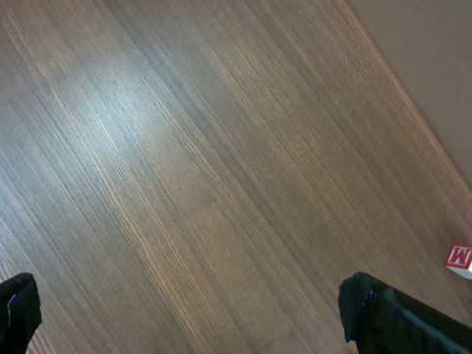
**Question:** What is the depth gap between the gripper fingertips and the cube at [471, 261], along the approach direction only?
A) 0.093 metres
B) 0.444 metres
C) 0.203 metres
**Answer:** C) 0.203 metres

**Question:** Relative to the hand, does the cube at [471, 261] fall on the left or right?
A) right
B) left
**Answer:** A) right

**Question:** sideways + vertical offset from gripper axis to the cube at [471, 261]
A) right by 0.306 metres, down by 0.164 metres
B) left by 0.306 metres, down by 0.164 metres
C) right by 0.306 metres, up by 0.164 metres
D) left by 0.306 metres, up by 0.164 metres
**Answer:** A) right by 0.306 metres, down by 0.164 metres

